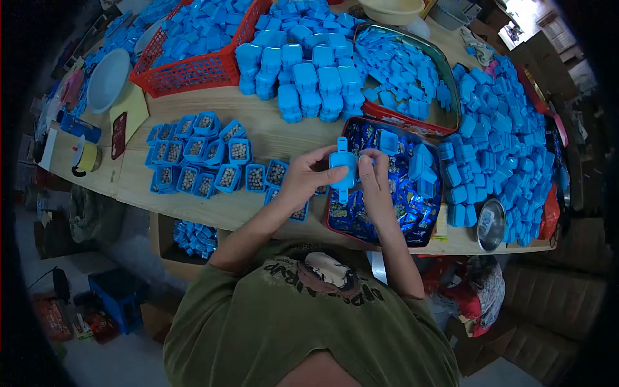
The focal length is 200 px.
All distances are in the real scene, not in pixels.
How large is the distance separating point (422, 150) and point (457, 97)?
254 mm

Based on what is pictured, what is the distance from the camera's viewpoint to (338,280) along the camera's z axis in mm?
296

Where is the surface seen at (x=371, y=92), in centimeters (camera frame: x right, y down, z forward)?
(14.6, -28.0, 45.4)

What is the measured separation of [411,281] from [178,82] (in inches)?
29.86

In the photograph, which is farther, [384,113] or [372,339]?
[384,113]

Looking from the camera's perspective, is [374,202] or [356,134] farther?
[356,134]

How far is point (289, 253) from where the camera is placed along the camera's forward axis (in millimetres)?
391

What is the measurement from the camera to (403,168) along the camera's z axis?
427mm

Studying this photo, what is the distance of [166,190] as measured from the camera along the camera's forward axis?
1.176 ft

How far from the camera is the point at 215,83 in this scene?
1.404 feet

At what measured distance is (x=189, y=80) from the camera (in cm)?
39.3

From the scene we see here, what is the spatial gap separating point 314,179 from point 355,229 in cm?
18.0

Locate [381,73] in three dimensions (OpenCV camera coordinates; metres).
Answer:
(0.176, -0.343, 0.442)

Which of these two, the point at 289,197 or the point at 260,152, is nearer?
the point at 289,197

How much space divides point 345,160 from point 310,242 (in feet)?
0.621

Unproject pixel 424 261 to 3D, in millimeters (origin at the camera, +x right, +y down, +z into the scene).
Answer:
(684, 395, 1075)

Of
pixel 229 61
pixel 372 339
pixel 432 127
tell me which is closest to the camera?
pixel 372 339

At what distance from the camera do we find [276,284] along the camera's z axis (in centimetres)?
24.4

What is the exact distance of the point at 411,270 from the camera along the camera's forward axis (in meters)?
0.317

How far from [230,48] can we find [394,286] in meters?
0.605

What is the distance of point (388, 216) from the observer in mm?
291

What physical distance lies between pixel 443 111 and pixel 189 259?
55.87 inches

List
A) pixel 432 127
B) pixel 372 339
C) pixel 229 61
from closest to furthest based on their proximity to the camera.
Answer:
pixel 372 339
pixel 229 61
pixel 432 127
